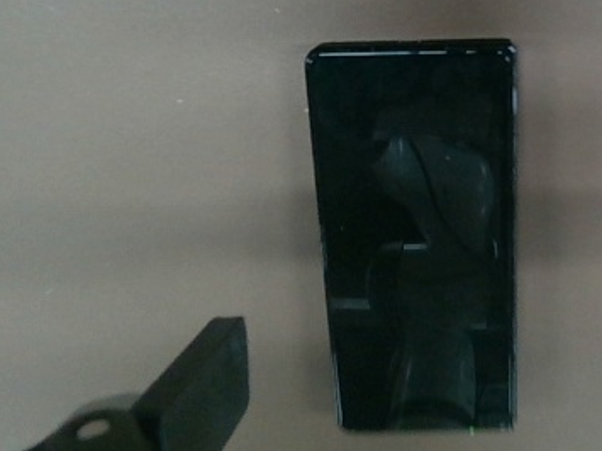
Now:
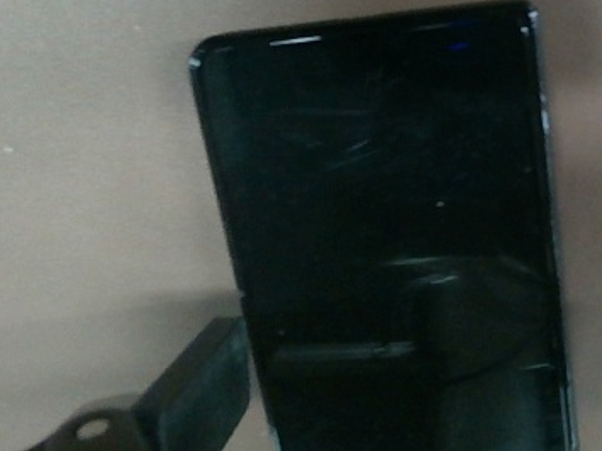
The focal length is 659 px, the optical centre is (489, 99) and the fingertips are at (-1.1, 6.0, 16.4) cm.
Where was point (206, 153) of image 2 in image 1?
[308, 134]
